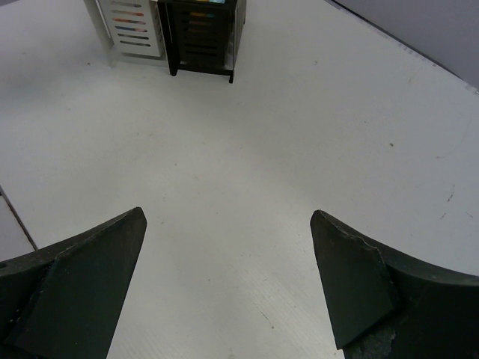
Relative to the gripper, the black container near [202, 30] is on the left.
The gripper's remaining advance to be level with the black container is thirty-seven centimetres.
